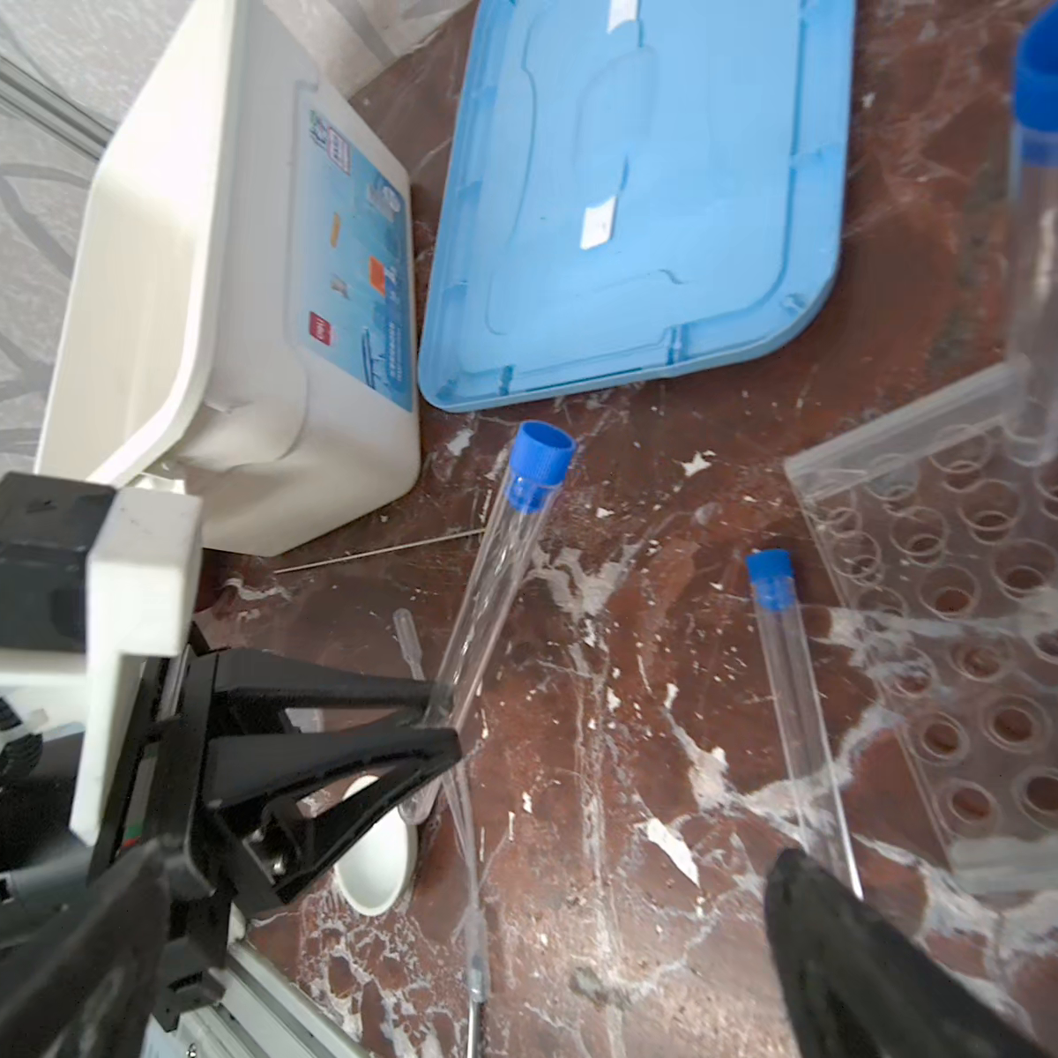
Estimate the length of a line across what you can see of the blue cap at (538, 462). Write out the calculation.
Real size ≈ 2.3 cm
Edges: (521, 510), (551, 426)
Size in the image = sqrt((551 - 521)^2 + (510 - 426)^2) = 89 px
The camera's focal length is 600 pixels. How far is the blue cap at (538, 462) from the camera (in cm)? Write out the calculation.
Depth = focal length * real size / size in the image = 600 * 2.3 / 89 = 15.5 cm
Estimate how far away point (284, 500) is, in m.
0.39
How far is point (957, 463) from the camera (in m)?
0.21
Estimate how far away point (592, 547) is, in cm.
30.8
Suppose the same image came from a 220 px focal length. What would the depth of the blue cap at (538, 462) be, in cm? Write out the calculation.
Depth = focal length * real size / size in the image = 220 * 2.3 / 89 = 5.7 cm
